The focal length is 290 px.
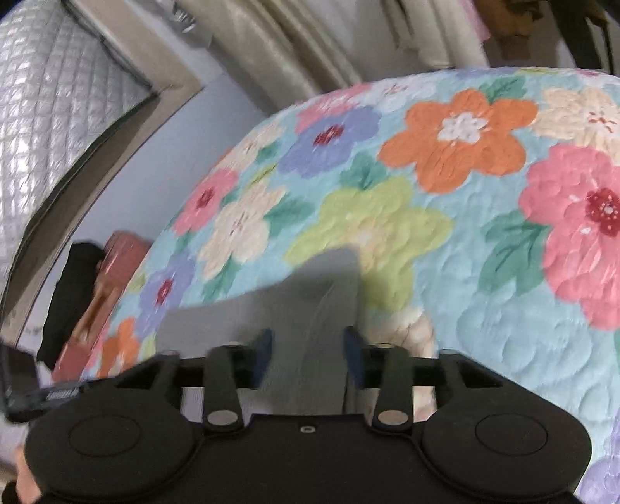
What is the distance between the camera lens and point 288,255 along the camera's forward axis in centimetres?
28.4

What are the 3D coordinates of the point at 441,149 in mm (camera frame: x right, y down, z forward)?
(132, -119, 244)

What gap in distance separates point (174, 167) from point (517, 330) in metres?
1.001

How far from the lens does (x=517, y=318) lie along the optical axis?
0.134m

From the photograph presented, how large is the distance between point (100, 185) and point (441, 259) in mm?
916

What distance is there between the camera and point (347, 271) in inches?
8.62

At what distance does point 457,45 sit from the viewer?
15.57 inches

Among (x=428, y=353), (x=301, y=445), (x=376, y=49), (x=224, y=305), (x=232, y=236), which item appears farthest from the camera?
(x=376, y=49)

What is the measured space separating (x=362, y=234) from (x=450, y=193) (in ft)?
0.272

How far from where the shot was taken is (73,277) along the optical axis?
20.51 inches

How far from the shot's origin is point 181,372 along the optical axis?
83 mm

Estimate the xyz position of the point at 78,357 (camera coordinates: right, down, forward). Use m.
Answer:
(-0.504, 0.190, 0.471)

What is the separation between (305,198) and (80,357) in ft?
1.927

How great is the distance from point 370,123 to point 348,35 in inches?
32.09

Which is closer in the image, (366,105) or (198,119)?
(366,105)

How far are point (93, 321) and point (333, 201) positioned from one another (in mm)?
569

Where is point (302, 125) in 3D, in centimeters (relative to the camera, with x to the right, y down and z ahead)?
(-0.8, -24.9, 45.3)

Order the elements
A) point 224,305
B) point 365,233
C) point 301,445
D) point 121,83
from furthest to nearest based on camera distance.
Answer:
point 121,83 > point 224,305 > point 365,233 > point 301,445

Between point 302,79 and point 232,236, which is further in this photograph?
point 302,79

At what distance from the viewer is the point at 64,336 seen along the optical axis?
46.8 centimetres

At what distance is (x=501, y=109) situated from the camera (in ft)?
0.734

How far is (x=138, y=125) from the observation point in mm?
728
